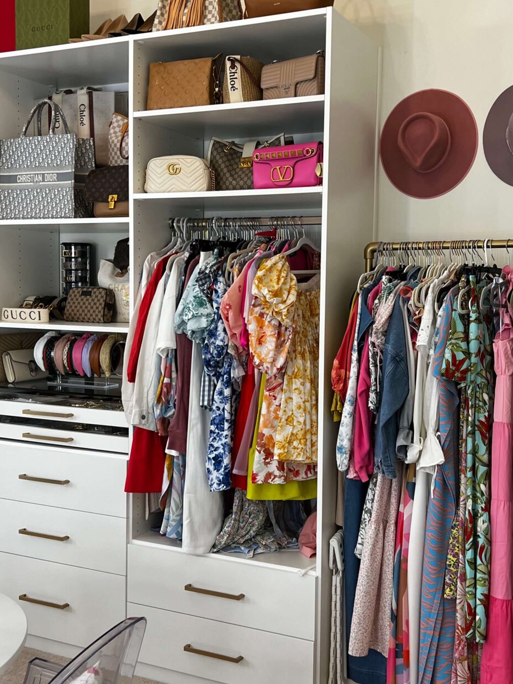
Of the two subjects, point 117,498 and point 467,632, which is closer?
point 467,632

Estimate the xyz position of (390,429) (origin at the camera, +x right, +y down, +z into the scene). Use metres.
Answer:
(0.41, 0.27, 2.38)

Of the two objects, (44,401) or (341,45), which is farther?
(44,401)

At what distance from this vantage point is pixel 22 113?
333 cm

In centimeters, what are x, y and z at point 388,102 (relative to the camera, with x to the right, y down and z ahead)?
(48, -87, 284)

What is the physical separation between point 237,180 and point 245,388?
2.46 ft

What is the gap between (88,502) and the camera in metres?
2.93

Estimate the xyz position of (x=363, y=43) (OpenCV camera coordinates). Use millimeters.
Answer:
(371, -1037, 2698)

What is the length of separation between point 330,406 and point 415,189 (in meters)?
0.86

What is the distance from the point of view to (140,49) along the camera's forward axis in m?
2.81

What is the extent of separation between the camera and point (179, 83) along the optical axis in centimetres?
273

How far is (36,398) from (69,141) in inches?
39.3

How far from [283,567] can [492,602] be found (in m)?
0.68

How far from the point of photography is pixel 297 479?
8.45 ft

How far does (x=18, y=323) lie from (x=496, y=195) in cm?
185

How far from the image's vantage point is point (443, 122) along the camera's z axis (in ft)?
8.88

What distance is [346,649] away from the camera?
8.57 ft

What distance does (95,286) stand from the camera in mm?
3365

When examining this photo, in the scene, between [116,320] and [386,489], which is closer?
[386,489]

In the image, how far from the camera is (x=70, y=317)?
3067 millimetres

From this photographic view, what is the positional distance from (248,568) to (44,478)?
890 millimetres
